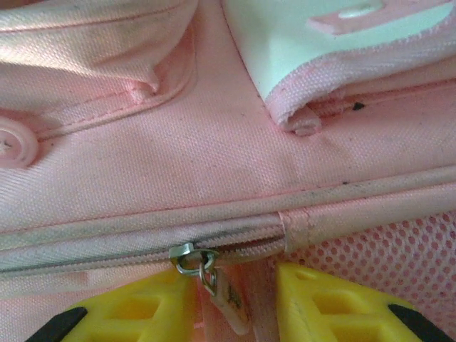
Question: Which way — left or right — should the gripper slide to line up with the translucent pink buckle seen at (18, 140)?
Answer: left

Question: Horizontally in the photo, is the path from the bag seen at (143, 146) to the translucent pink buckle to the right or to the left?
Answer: left

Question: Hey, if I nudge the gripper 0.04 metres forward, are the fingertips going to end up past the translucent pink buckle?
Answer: yes

